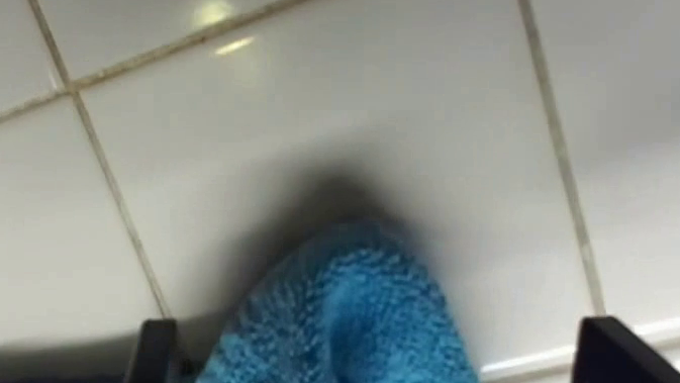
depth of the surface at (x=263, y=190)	19.5cm
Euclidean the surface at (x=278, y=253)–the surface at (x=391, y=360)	4.2cm
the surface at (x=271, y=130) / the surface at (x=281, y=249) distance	3.2cm
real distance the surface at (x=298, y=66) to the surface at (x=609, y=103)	7.3cm
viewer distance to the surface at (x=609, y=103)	18.5cm
